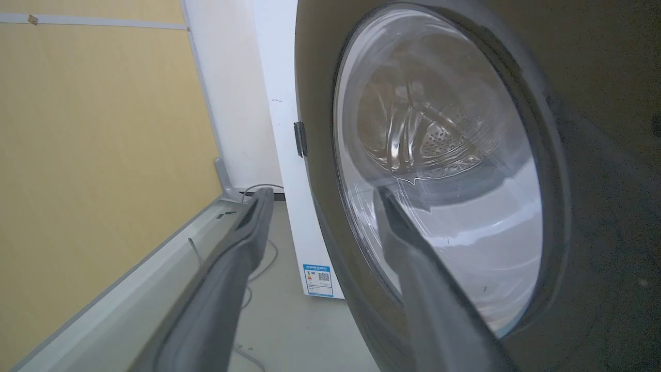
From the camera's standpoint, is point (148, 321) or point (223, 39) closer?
point (148, 321)

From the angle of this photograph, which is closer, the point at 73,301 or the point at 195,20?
the point at 73,301

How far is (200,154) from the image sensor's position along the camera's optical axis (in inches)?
40.09

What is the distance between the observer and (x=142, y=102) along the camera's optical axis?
0.77 meters

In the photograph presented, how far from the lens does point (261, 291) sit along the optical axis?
74.1 centimetres

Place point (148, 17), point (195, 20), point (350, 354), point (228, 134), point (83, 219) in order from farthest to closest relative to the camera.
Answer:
point (228, 134), point (195, 20), point (148, 17), point (83, 219), point (350, 354)

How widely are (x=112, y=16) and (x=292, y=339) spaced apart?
3.193 ft

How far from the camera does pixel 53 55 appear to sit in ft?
1.77

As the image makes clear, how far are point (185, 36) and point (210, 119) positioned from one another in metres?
0.31

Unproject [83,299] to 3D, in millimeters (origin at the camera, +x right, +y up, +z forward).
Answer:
(-668, -327, 655)

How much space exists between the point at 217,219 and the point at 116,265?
42.6 cm

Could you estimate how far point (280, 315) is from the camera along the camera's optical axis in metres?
0.66

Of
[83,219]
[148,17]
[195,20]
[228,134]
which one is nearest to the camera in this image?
[83,219]

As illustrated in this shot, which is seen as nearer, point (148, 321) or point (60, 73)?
point (60, 73)

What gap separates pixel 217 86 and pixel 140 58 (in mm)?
285

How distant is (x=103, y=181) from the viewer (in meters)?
0.69

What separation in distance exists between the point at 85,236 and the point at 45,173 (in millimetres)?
193

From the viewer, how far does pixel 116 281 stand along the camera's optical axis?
74.0 centimetres

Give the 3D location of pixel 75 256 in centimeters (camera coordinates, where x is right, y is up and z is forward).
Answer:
(-66.3, -20.0, 63.4)

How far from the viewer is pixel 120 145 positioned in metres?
0.72

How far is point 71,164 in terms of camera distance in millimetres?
606

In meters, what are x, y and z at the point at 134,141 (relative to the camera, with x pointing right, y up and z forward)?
(-0.591, 0.119, 0.758)

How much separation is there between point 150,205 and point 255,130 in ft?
1.54
